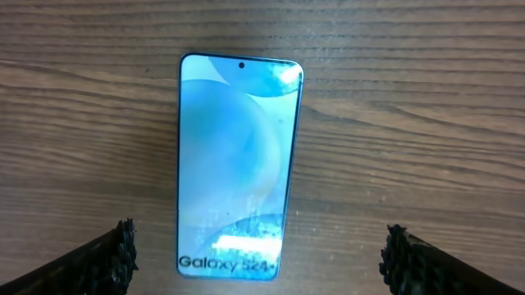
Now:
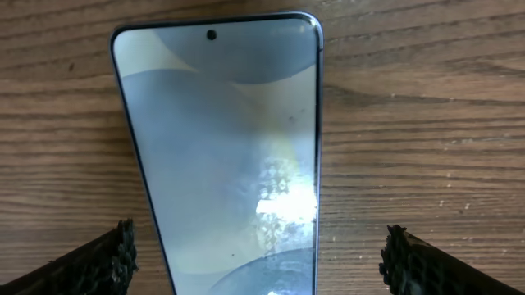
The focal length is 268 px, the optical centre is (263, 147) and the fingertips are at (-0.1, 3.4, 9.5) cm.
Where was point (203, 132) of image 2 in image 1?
[225, 122]
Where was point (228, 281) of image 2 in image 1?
[219, 235]
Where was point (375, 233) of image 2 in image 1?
[325, 211]
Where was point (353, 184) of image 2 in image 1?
[313, 173]
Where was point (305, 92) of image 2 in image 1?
[290, 106]
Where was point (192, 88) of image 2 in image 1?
[224, 93]
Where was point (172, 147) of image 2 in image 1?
[202, 130]
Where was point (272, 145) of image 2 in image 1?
[266, 137]
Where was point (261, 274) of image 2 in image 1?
[244, 232]
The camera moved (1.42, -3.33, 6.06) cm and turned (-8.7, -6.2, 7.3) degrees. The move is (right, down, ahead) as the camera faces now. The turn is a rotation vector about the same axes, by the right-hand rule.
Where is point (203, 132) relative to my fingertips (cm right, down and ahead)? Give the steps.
Match in image 1: (225, 122)
Lens distortion: small
Corrected for the turn = (225, 122) rotated by (8.7, 6.2, -7.3) degrees = (248, 84)
Disparity in y = 84 - 132 = -48 px
Pixels from centre = 84 - 147 = -63 px
Depth = (focal length * move down - pixels from centre * move ahead) / disparity = (268 * (-3.33) - (-63) * 6.06) / (-48) = (-892.44 - (-381.78)) / (-48) = -510.66 / (-48) = 10.6 cm
Right of the camera = (x - centre x) * depth / focal length = (203 - 263) * 10.6 / 268 = -2.4 cm
Down from the camera = (y - centre y) * depth / focal length = (132 - 147) * 10.6 / 268 = -0.6 cm
Offset = (right, down, depth) - fingertips = (-2.4, -0.6, 10.6) - (-0.1, 3.4, 9.5) = (-2.3, -4.0, 1.1) cm
Between the fingers? no
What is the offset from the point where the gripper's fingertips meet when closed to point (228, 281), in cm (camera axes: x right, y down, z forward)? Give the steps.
Match in image 1: (219, 235)
Lens distortion: small
Corrected for the turn = (219, 235) rotated by (8.7, 6.2, -7.3) degrees = (258, 194)
Disparity in y = 194 - 281 = -87 px
Pixels from centre = 194 - 147 = 47 px
Depth = (focal length * move down - pixels from centre * move ahead) / disparity = (268 * (-3.33) - 47 * 6.06) / (-87) = (-892.44 - 284.82) / (-87) = -1177.26 / (-87) = 13.5 cm
Right of the camera = (x - centre x) * depth / focal length = (228 - 263) * 13.5 / 268 = -1.8 cm
Down from the camera = (y - centre y) * depth / focal length = (281 - 147) * 13.5 / 268 = 6.8 cm
Offset = (right, down, depth) - fingertips = (-1.8, 6.8, 13.5) - (-0.1, 3.4, 9.5) = (-1.7, 3.4, 4.0) cm
Between the fingers? no
